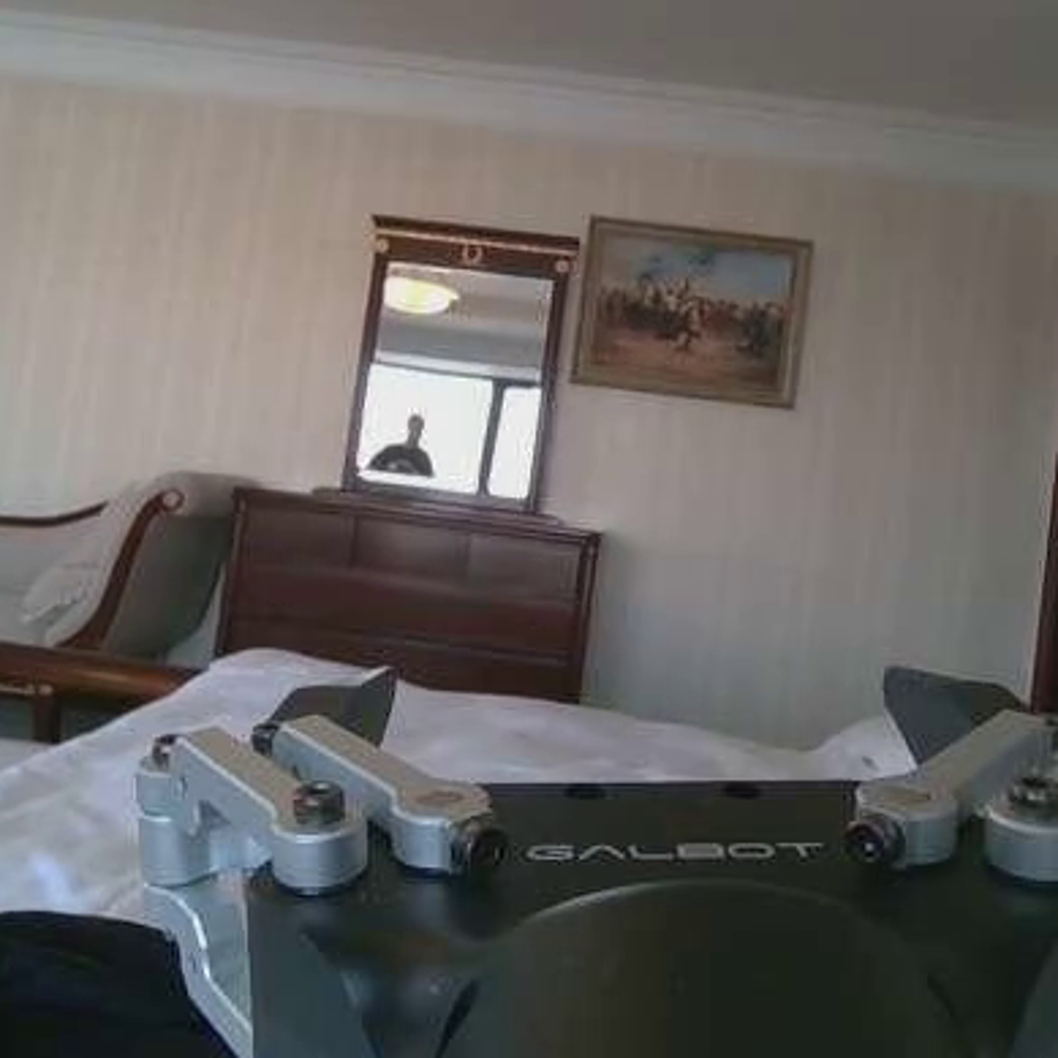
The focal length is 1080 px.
Which is the closer of the two, the gilt-framed painting or the dark wooden dresser at x=466, y=599? Answer: The dark wooden dresser
Can you tell whether the gilt-framed painting is broader than 0.6 meters? Answer yes or no. Answer: Yes
Estimate the distance that separates the dark wooden dresser at x=466, y=599 and the gilt-framed painting at x=692, y=314. Answer: 1.29 meters
